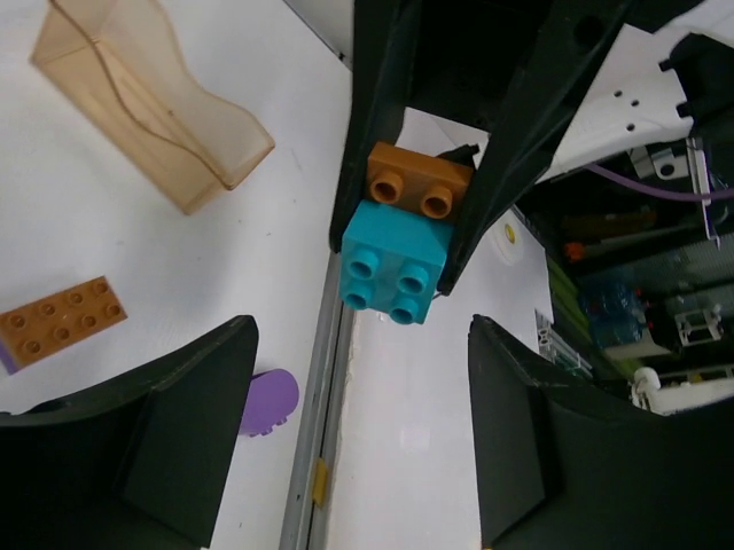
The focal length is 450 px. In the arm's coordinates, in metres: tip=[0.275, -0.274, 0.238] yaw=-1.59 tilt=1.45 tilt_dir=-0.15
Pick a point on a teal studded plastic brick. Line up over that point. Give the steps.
Teal studded plastic brick: pixel (393, 249)
Going straight down, the gripper lands at: (104, 421)
Error right in the image ≈ -0.007 m (as if seen from straight overhead; perspective puts the point's pixel right of the landing spot)
Error up in the image ≈ 0.016 m
Image right, in the arm's axes = (cos(yaw), sin(yaw)) = (cos(-1.59), sin(-1.59)) = (-0.019, -1.000)
Image up, in the arm's axes = (-sin(yaw), cos(yaw)) = (1.000, -0.019)
Move = error right · image right + error up · image up = -0.007 · (-0.019, -1.000) + 0.016 · (1.000, -0.019) = (0.016, 0.007) m
Goal = tip + move = (0.275, -0.274) + (0.016, 0.007) = (0.291, -0.267) m
Length of the move = √(0.016² + 0.007²) = 0.017 m
Lined up before moving (within 0.02 m)? 0.017 < 0.02, so yes
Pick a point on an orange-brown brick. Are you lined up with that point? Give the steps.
Orange-brown brick: pixel (64, 317)
Going straight down, the gripper lands at: (104, 421)
Error right in the image ≈ -0.046 m
Error up in the image ≈ 0.048 m
Image right, in the arm's axes = (cos(yaw), sin(yaw)) = (cos(-1.59), sin(-1.59)) = (-0.019, -1.000)
Image up, in the arm's axes = (-sin(yaw), cos(yaw)) = (1.000, -0.019)
Move = error right · image right + error up · image up = -0.046 · (-0.019, -1.000) + 0.048 · (1.000, -0.019) = (0.049, 0.045) m
Goal = tip + move = (0.275, -0.274) + (0.049, 0.045) = (0.324, -0.229) m
Length of the move = √(0.049² + 0.045²) = 0.067 m
Lined up (within 0.02 m)? 0.067 ≥ 0.02, so no
